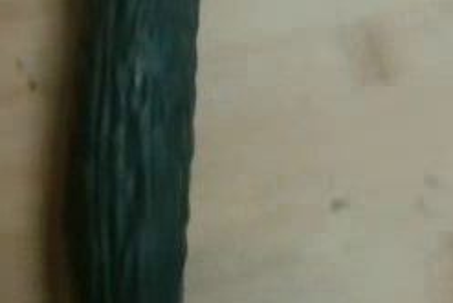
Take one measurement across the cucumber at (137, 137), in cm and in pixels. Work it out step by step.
Physical size: about 3.3 cm
Endpoints: (74, 134), (193, 141)
Apparent size = sqrt((193 - 74)^2 + (141 - 134)^2) = 119 px
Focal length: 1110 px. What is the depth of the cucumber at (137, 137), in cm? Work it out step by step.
Distance from the camera = focal length * physical size / apparent size = 1110 * 3.3 / 119 = 30.8 cm
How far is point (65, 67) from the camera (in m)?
0.342
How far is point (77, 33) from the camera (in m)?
0.346
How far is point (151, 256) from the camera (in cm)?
28.7
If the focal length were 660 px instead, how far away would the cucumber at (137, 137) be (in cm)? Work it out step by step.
Distance from the camera = focal length * physical size / apparent size = 660 * 3.3 / 119 = 18.3 cm
